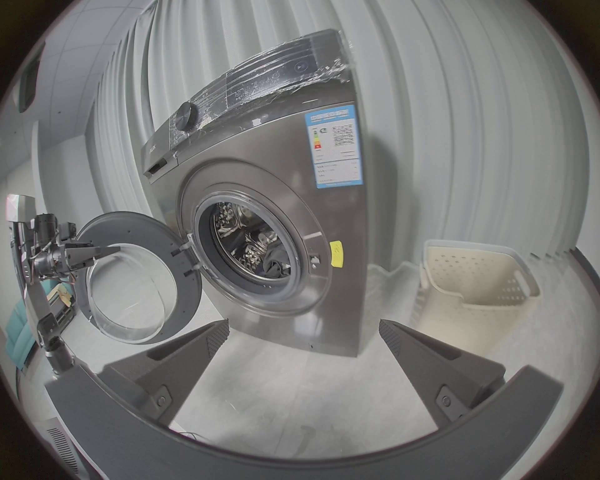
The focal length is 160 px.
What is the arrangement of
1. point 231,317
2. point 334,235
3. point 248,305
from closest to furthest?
point 334,235 < point 248,305 < point 231,317

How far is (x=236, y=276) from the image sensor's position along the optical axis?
50.8 cm

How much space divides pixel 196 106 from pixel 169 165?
0.170 m

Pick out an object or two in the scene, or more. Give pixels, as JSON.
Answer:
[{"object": "basket", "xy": [482, 281]}]

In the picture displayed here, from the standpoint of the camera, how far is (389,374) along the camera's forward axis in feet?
1.338

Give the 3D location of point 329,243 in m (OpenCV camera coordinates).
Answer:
(0.052, 0.007, 0.285)

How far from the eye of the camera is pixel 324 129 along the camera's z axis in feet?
0.633

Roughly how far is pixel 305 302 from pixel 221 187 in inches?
13.11

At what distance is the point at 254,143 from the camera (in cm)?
23.1

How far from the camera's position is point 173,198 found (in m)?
0.368

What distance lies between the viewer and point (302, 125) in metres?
0.198

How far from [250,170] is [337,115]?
0.549ft

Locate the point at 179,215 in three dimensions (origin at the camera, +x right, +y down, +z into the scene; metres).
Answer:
(-0.348, -0.070, 0.402)

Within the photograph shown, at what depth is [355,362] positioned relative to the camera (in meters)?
0.487

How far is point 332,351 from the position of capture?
0.499m

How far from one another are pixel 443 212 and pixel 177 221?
1111 mm

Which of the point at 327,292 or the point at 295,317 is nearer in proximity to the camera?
the point at 327,292

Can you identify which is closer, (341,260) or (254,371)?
(341,260)
